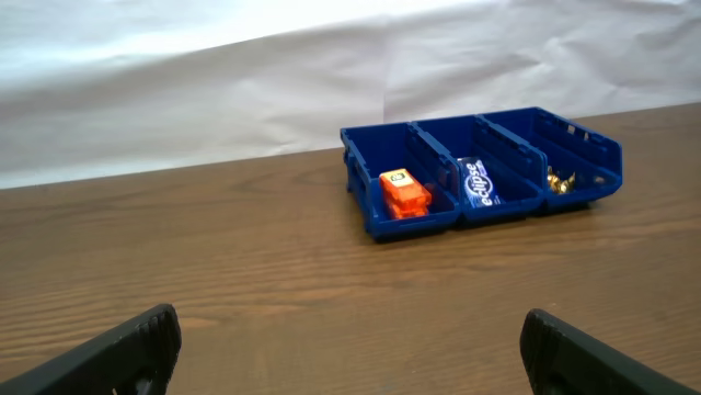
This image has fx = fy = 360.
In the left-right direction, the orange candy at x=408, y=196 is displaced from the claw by 5 centimetres right.
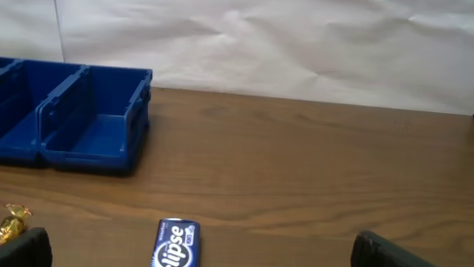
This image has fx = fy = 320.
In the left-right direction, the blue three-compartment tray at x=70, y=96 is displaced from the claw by 18 centimetres left.
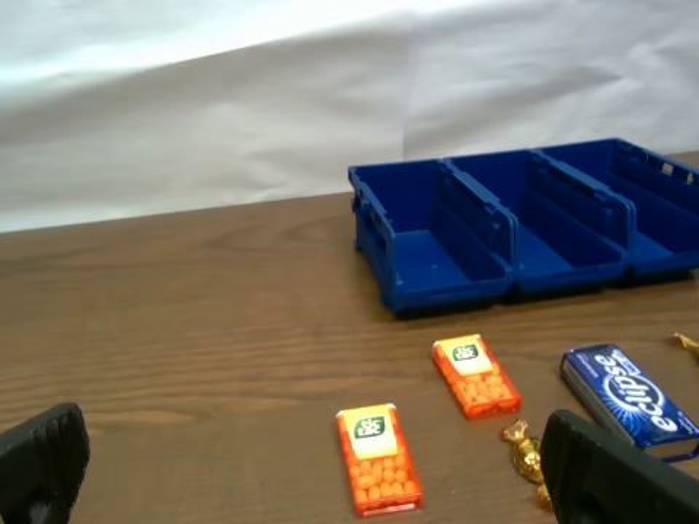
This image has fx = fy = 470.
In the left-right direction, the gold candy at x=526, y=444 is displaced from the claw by 12 centimetres right.
